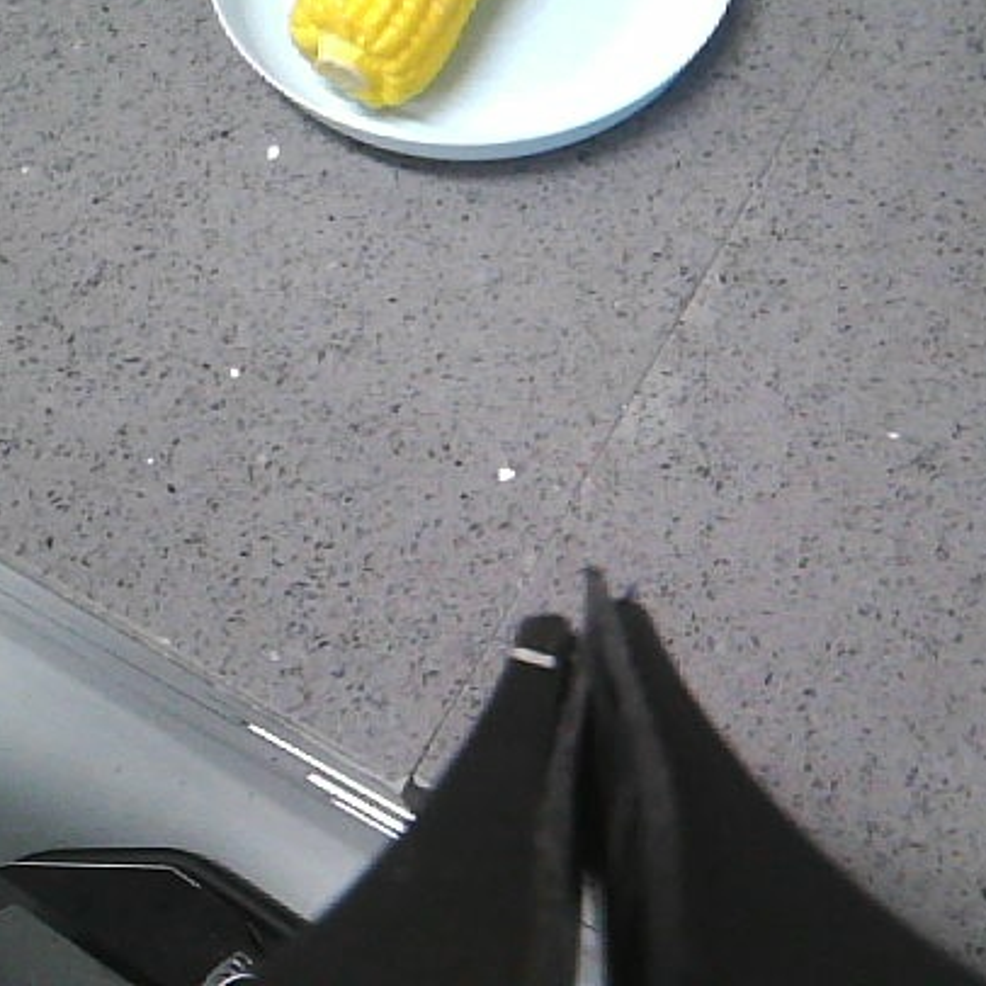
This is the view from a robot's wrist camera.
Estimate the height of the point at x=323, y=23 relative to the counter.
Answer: Approx. 3.8 cm
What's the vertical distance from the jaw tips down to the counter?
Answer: Approx. 19.8 cm
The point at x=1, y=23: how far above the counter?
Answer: Approx. 0.0 cm
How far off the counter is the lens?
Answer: Approx. 31.6 cm
